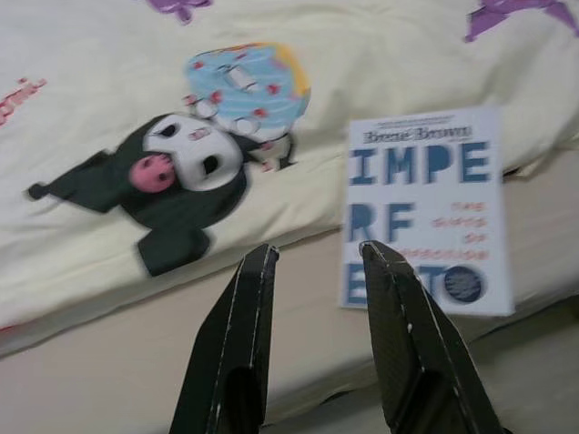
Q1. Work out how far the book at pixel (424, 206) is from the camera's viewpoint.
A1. Somewhere near 35.0 centimeters.

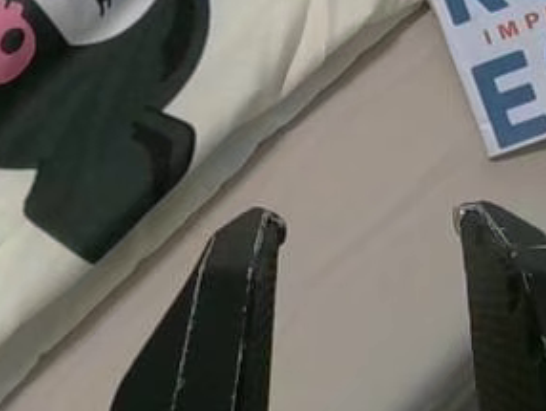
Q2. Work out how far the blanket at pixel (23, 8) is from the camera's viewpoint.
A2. Somewhere near 31.0 centimeters.

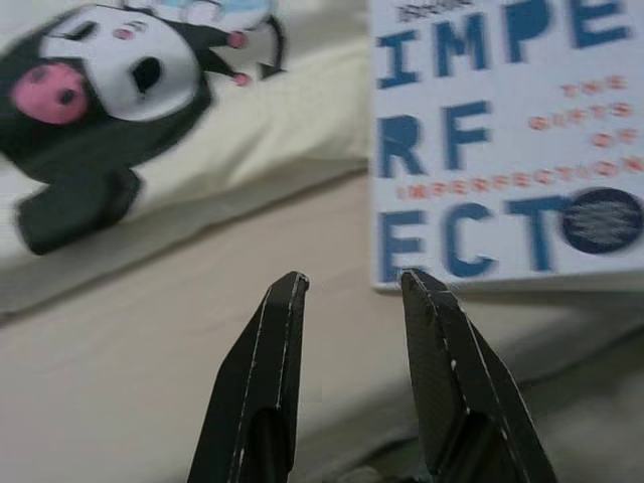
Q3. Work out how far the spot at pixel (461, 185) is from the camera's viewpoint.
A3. Somewhere near 21.2 centimeters.

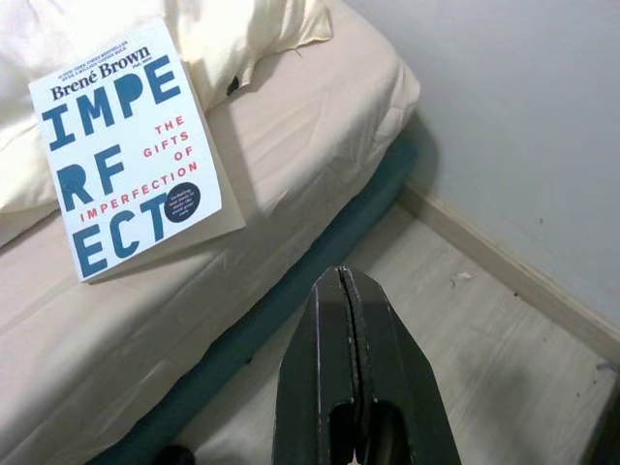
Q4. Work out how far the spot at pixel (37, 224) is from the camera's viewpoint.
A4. Somewhere near 33.5 centimeters.

